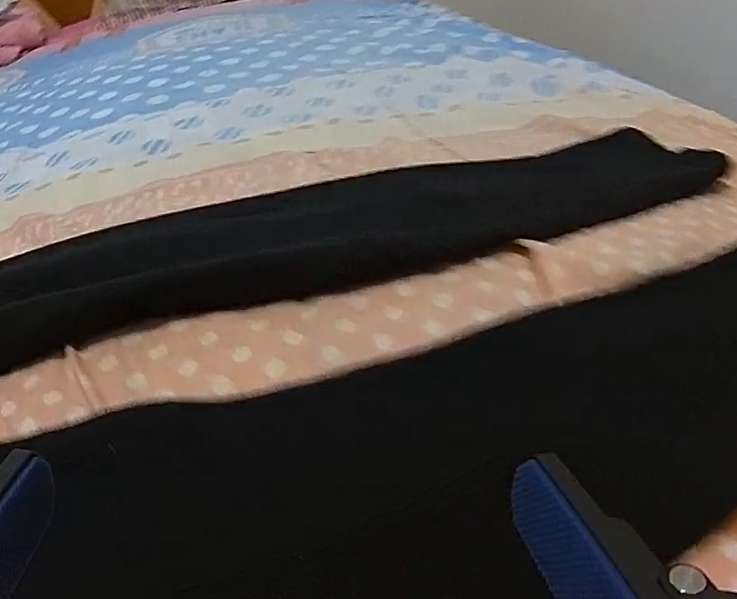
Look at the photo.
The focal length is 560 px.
Input: depth check: the surface at (59, 63) vs the surface at (638, 14), which is farther
Answer in a sentence.
Output: Comparing the surface at (59, 63) with the surface at (638, 14), the object at greater depth is the surface at (638, 14).
Input: If you measured from the camera, would the surface at (20, 502) or the surface at (592, 155) be closer? Answer in a sentence.
Output: Of the surface at (592, 155) and the surface at (20, 502), the one nearer the lens is the surface at (20, 502).
Input: Compare the depth of the surface at (453, 490) and the surface at (335, 339); which is closer to the camera? Answer in a sentence.
Output: Between the surface at (453, 490) and the surface at (335, 339), the one more in the foreground is the surface at (453, 490).
Input: How far away from the viewer does the surface at (97, 442) sit (metres)? Answer in a sentence.
Output: In camera coordinates, the surface at (97, 442) has a depth of 0.202 meters.
